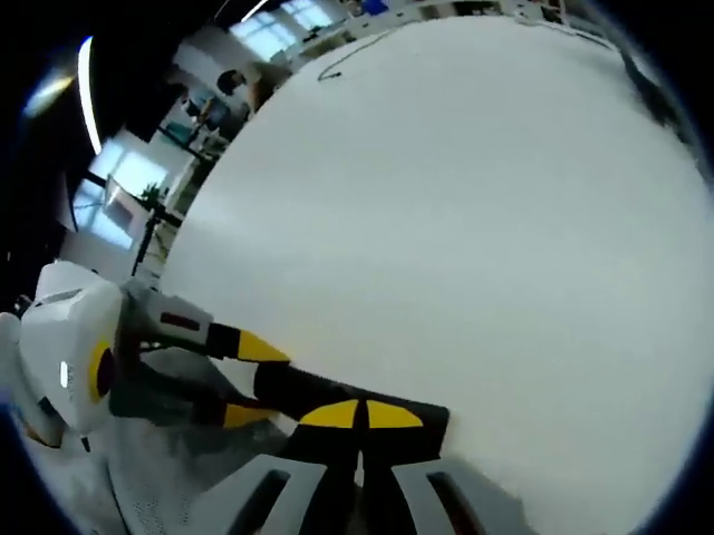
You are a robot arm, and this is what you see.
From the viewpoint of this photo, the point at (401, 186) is 18.3 cm away.
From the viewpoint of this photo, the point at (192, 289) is 34.7 cm away.
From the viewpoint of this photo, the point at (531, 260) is 11.6 cm away.
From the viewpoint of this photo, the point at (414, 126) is 20.1 cm away.
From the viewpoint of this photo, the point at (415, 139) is 19.3 cm away.
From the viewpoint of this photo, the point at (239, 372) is 20.7 cm away.
